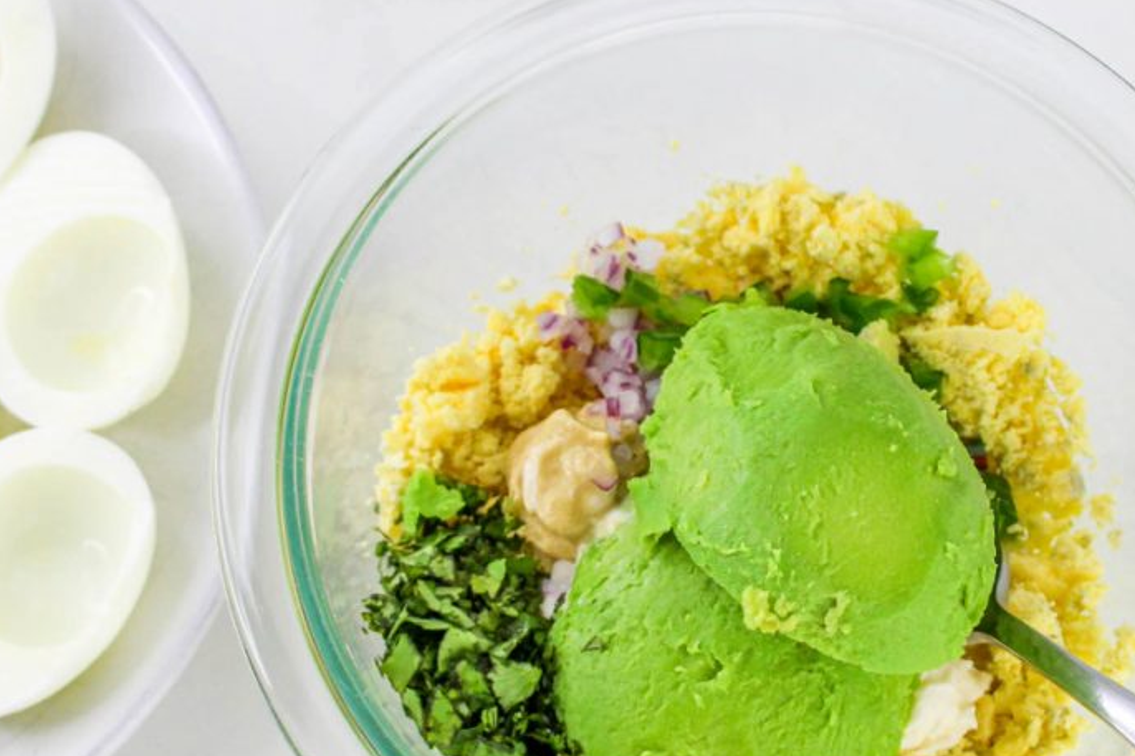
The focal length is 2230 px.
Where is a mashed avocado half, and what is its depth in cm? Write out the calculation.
Pixel: (819, 490)
Edge pixels: (684, 344), (962, 645)
Size in the image = sqrt((962 - 684)**2 + (645 - 344)**2) = 410 px
Actual size ~ 6.8 cm
Depth = focal length * actual size / size in the image = 2230 * 6.8 / 410 = 37.0 cm
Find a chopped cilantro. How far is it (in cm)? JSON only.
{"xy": [470, 644], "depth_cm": 39.1}
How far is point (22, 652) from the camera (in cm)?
43.2
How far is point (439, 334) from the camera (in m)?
0.425
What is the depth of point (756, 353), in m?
0.380
